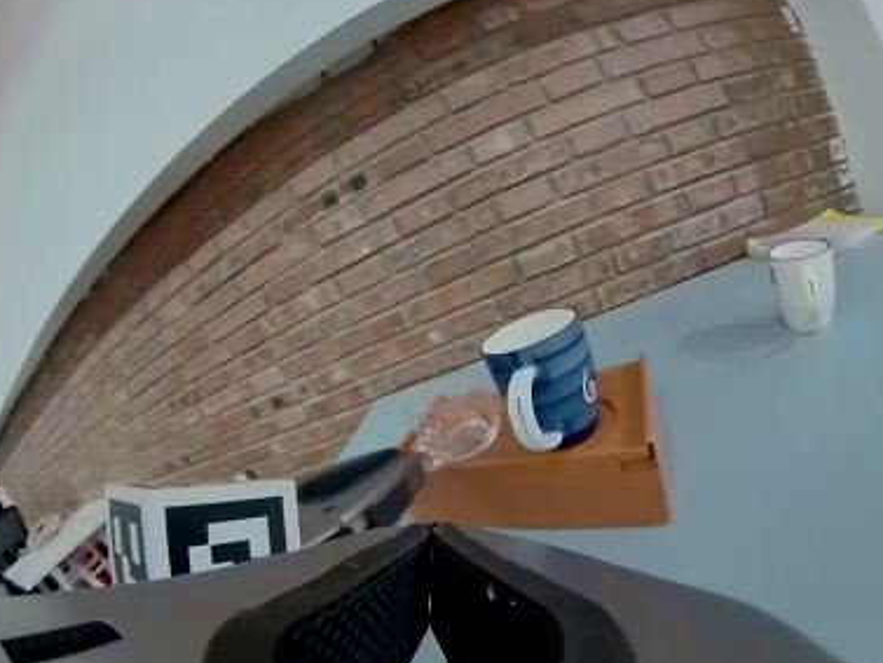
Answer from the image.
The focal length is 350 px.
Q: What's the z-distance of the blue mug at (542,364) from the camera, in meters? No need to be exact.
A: ~0.22 meters
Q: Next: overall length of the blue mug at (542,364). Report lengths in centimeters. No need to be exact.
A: ~10 centimeters
